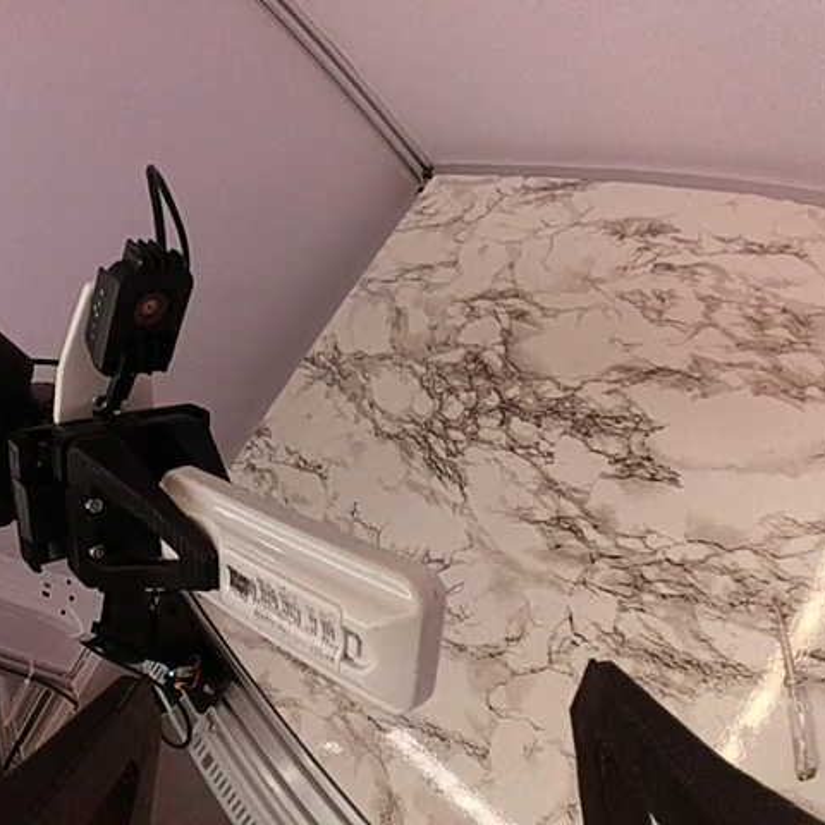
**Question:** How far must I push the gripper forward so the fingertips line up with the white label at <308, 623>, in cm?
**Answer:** 6.1 cm

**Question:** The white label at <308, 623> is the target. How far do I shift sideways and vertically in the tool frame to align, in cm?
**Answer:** Left: 1.6 cm and down: 4.5 cm

